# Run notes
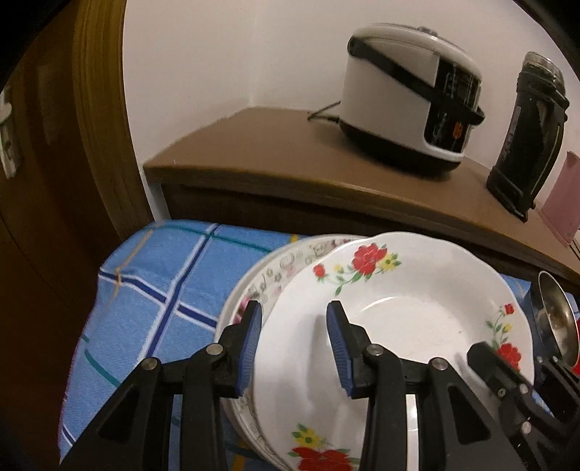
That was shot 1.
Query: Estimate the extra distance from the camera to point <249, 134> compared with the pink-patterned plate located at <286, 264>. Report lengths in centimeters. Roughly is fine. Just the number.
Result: 16
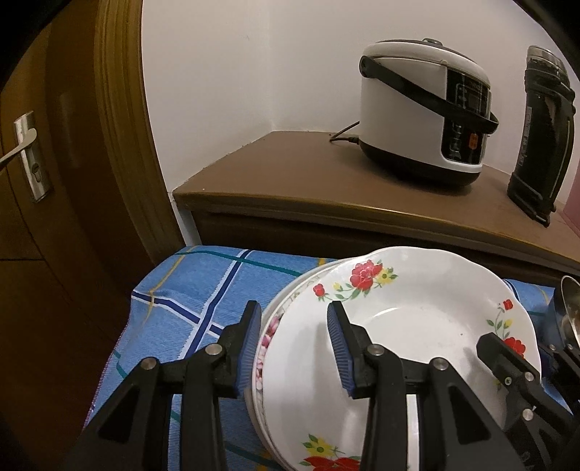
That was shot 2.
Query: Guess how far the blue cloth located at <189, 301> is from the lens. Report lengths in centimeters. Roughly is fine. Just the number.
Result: 17
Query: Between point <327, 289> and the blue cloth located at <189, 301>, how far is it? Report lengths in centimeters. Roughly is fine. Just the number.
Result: 12
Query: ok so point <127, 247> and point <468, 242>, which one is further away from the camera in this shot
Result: point <127, 247>
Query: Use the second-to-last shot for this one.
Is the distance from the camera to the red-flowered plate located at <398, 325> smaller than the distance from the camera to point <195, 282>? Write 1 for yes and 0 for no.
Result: 1
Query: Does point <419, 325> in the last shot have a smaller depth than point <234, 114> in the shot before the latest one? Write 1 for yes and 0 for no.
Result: 1
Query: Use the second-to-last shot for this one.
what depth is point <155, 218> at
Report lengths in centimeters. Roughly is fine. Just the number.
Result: 27
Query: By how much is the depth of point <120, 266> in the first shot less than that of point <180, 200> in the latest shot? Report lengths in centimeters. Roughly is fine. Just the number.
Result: 10
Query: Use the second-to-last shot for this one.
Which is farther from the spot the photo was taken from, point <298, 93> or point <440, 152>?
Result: point <298, 93>
